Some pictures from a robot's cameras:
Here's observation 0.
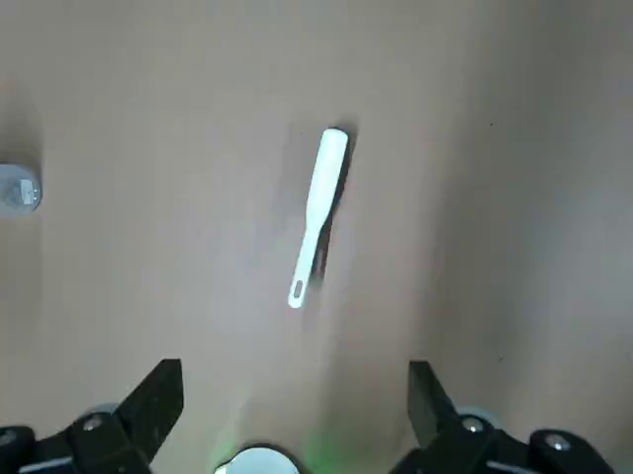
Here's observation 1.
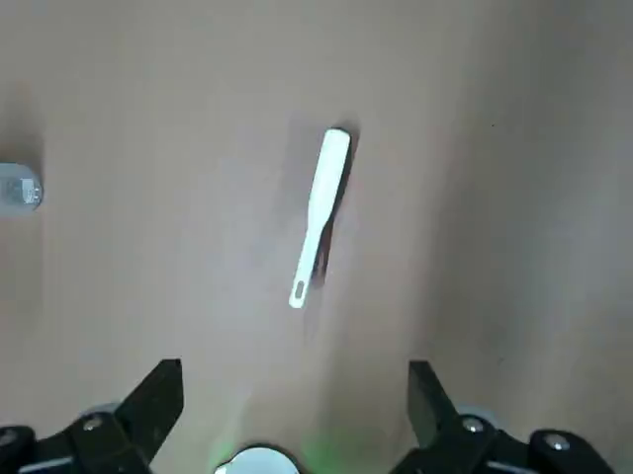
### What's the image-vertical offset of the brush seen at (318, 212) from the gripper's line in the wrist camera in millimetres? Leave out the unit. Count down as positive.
-41

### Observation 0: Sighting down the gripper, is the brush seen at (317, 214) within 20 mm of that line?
no

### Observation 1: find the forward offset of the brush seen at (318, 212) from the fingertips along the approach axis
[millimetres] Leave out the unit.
440

